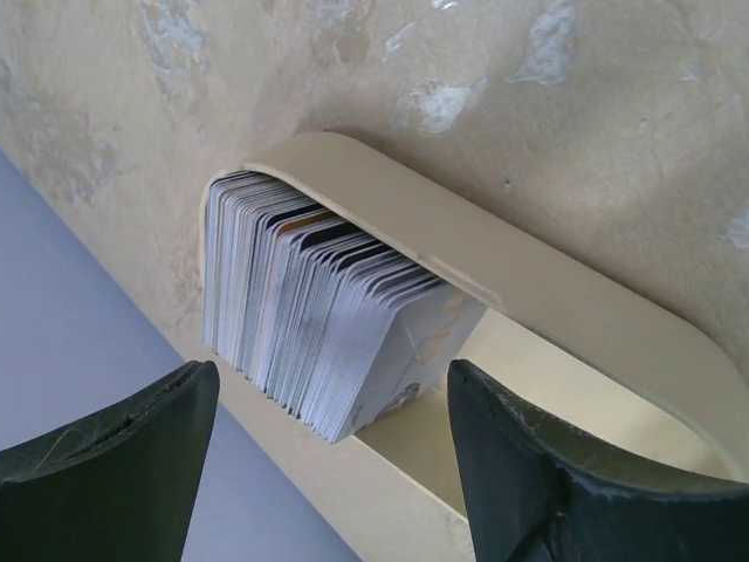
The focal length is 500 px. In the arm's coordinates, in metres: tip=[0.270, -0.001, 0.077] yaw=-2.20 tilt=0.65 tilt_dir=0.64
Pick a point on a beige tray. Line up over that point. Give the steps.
Beige tray: pixel (379, 482)
Going straight down, the gripper lands at: (347, 355)
Error right in the image ≈ -0.021 m, ignoring height (the point only appears right of the landing spot because of the viewpoint)
Error up in the image ≈ -0.167 m
Image right, in the arm's axes = (cos(yaw), sin(yaw)) = (cos(-2.20), sin(-2.20)) = (-0.589, -0.808)
Image up, in the arm's axes = (-sin(yaw), cos(yaw)) = (0.808, -0.589)
Move = error right * image right + error up * image up = -0.021 * (-0.589, -0.808) + (-0.167) * (0.808, -0.589) = (-0.123, 0.115) m
Target = tip + move = (0.270, -0.001) + (-0.123, 0.115) = (0.147, 0.114) m
Length of the move = sqrt((-0.123)^2 + 0.115^2) = 0.168 m
Lined up already (within 0.02 m)? 0.168 >= 0.02, so no
